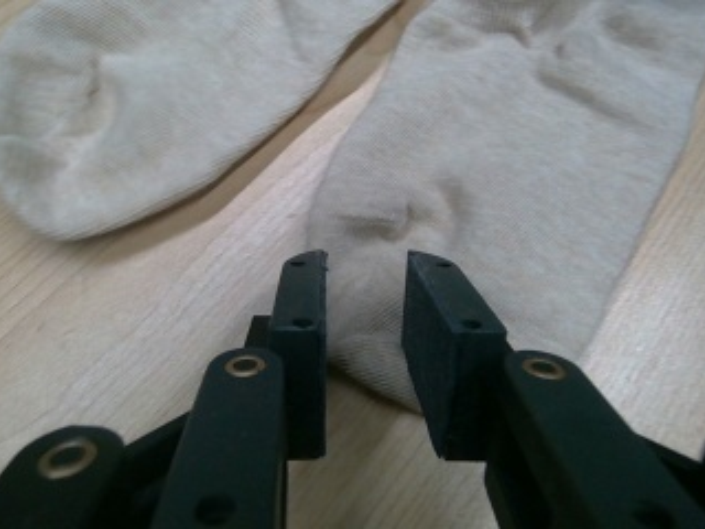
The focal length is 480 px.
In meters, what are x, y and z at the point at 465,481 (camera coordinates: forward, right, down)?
(0.104, 0.024, 0.047)

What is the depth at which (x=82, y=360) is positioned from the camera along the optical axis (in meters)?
0.108

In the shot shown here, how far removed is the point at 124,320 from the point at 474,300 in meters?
0.082

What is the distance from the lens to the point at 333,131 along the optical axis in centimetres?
13.7

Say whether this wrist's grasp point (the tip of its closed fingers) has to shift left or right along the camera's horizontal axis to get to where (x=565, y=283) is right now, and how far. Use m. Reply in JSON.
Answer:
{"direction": "right", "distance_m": 0.051}

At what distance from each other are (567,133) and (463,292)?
0.277ft

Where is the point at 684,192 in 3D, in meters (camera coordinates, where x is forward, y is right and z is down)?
(0.136, 0.090, -0.020)

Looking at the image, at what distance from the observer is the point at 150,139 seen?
13.1cm

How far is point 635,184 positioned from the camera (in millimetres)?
136

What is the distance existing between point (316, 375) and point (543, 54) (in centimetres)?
13.2

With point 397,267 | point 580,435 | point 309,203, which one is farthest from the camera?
point 309,203

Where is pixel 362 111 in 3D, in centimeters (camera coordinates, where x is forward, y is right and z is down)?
(14.0, 0.3, -4.5)

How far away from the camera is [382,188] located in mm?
129

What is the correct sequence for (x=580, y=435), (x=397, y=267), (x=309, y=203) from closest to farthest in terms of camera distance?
1. (x=580, y=435)
2. (x=397, y=267)
3. (x=309, y=203)

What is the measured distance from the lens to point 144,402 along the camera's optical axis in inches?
4.14

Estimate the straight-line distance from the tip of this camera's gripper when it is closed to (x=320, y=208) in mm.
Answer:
27

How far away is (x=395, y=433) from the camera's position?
10.7 cm

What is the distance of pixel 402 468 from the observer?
0.342 feet

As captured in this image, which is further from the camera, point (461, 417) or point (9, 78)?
point (9, 78)

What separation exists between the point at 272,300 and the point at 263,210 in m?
0.025

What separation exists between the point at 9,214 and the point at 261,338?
90 mm

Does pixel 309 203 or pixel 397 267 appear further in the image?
pixel 309 203

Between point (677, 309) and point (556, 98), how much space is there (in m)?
0.068

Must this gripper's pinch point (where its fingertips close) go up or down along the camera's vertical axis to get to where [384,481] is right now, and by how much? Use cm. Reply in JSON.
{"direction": "down", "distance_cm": 3.9}

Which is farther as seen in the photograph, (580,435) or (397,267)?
(397,267)

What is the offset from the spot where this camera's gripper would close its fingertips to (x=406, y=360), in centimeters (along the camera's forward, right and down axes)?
(-2.3, 0.8, 1.0)

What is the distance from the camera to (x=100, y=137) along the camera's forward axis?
13.1 cm
